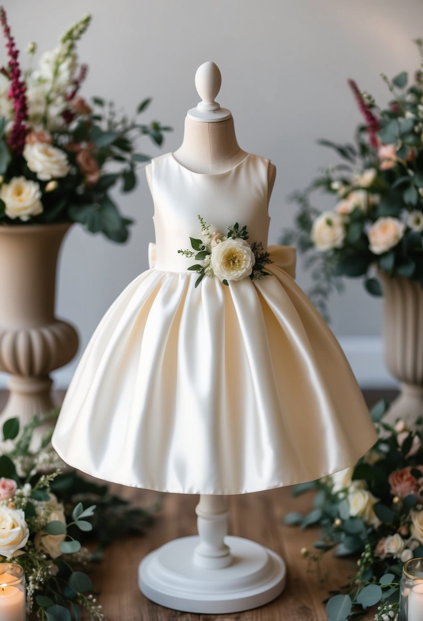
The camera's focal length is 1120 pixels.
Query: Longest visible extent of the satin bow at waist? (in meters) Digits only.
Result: 0.26
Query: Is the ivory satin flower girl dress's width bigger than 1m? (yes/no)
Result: No
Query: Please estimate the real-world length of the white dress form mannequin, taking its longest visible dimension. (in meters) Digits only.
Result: 0.95
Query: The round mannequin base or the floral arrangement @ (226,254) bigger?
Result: round mannequin base
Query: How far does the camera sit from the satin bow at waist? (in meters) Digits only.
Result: 1.92
